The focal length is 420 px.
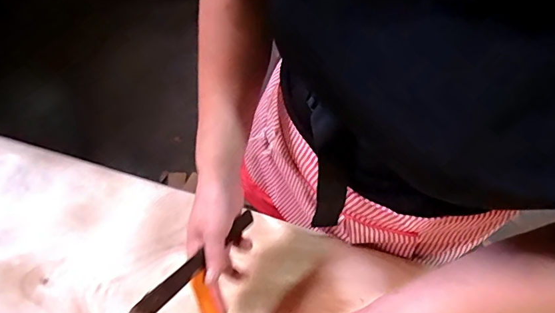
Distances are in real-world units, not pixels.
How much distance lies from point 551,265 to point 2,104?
1861 mm

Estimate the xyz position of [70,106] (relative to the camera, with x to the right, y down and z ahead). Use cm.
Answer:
(-87.1, -21.3, 183.1)

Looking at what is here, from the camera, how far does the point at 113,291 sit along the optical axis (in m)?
0.52

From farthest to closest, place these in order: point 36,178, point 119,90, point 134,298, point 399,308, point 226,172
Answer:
point 119,90 → point 36,178 → point 134,298 → point 226,172 → point 399,308

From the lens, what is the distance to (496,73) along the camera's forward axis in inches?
8.12

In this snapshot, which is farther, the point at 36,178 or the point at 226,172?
the point at 36,178

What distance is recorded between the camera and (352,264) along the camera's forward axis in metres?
0.54

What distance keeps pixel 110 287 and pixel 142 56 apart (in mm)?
1653

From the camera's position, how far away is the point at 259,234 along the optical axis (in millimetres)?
556

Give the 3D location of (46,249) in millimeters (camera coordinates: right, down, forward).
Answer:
(-285, 115, 543)

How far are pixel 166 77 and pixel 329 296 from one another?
1.81 meters

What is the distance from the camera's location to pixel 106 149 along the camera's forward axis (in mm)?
1991

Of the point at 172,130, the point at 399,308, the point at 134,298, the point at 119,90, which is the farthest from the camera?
the point at 172,130

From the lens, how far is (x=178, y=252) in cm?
53.8

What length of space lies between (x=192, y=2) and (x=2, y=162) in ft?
5.32

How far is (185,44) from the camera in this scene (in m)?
2.12

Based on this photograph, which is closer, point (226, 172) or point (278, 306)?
point (226, 172)

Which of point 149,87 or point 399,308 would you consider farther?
point 149,87

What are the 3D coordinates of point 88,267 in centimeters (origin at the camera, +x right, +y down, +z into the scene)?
(-22.9, 13.5, 53.2)

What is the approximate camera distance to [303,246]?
55.1 centimetres

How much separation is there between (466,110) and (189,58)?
2.07 metres

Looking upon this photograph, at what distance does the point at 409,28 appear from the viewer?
9.10 inches

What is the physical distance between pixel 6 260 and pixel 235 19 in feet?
1.33
